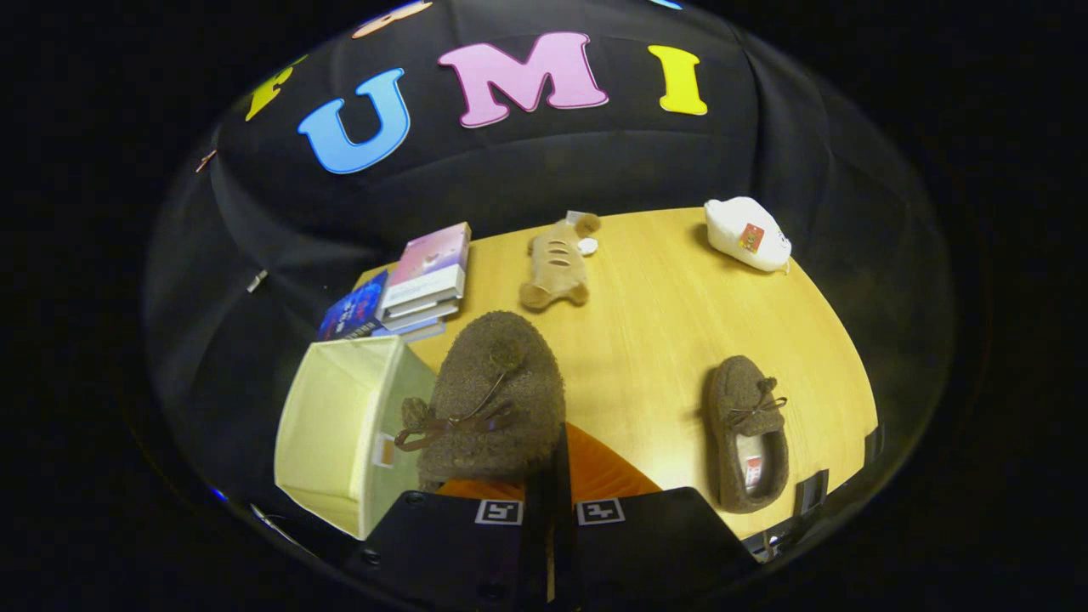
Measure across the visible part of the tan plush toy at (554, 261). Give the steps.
True span ≈ 9.8 cm
Edges: (530, 257), (584, 266)
Span in pixels = √((584 − 530)² + (266 − 257)²) = 55 px
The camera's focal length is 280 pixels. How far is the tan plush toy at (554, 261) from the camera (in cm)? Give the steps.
Distance from the camera = focal length × true span ÷ span in pixels = 280 × 9.8 ÷ 55 = 49.9 cm
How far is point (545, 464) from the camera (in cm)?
9.7
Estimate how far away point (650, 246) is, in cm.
55.0
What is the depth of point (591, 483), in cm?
8.0
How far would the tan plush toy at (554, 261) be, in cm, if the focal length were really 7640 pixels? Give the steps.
Distance from the camera = focal length × true span ÷ span in pixels = 7640 × 9.8 ÷ 55 = 1361.3 cm
